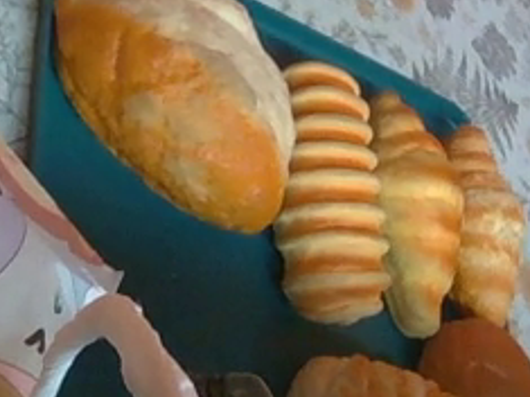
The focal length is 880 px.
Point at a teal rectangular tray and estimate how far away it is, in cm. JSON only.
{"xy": [147, 274], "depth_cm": 41.5}
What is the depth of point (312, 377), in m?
0.437
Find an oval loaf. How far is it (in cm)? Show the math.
Location: (179, 98)
Edge pixels: (116, 156), (251, 21)
Size in the image = √((251 − 116)² + (156 − 21)²) = 191 px
Real size ≈ 9.4 cm
Depth = focal length × real size ÷ size in the image = 880 × 9.4 ÷ 191 = 43.3 cm
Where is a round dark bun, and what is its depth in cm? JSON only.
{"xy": [483, 395], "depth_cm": 49.7}
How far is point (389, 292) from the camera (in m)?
0.522
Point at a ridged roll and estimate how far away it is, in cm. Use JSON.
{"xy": [330, 226], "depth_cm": 46.5}
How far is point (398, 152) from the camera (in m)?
0.530
